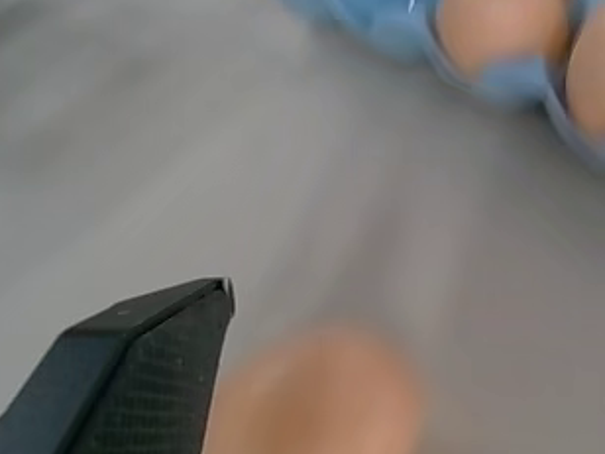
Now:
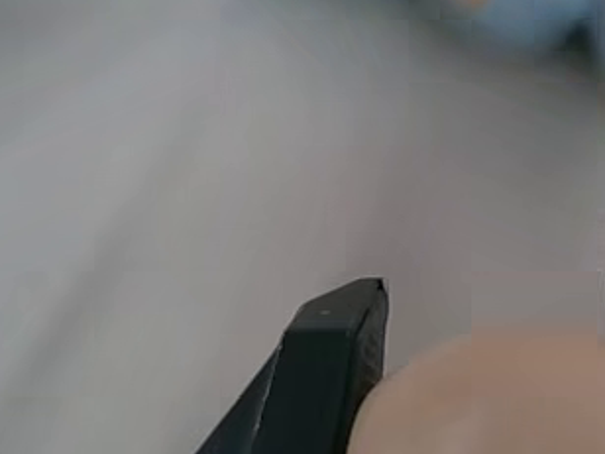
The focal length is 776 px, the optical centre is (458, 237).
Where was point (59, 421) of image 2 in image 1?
hidden
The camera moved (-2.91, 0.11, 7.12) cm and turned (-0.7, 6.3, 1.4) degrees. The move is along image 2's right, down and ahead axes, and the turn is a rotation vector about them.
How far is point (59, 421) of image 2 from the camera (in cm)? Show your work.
Match in image 1: hidden, so can't triangulate
Depth by eye ≈ 13.3 cm
